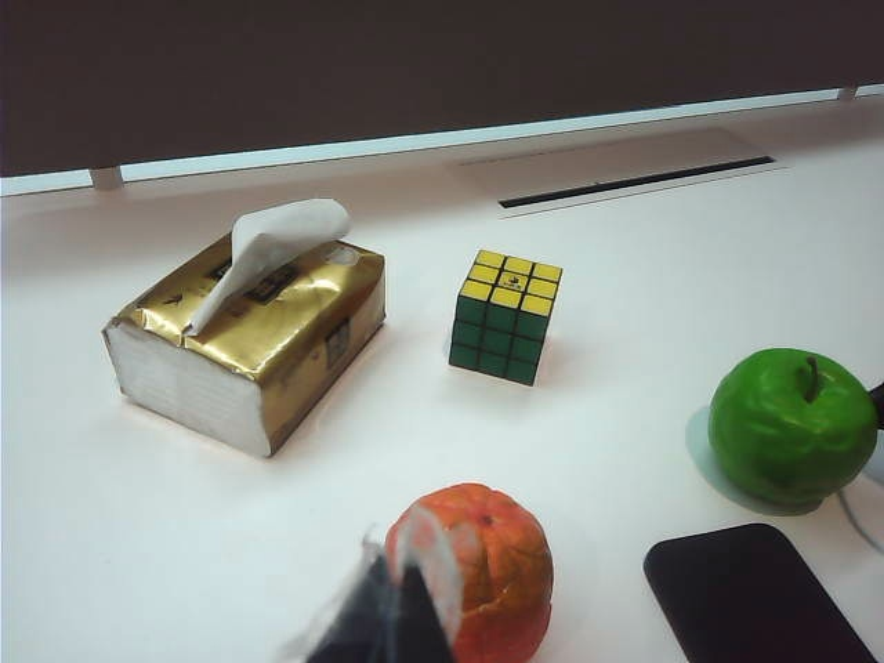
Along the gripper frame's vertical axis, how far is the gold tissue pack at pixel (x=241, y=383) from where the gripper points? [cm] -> 9.3 down
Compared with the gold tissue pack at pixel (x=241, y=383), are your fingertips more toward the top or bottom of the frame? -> bottom
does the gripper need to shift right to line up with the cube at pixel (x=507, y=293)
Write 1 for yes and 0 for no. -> 1
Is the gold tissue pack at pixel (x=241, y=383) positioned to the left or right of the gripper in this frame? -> left
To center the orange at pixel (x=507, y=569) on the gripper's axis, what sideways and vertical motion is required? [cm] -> 2.8 right / 11.0 down
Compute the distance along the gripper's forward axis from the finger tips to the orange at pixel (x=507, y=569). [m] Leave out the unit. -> 0.096
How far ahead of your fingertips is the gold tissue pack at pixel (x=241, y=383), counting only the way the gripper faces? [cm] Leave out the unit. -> 19.4
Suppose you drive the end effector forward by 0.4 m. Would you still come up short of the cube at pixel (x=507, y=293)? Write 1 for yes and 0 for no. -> 0
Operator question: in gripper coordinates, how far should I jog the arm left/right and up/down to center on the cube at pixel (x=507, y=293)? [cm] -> 3.9 right / 8.4 down
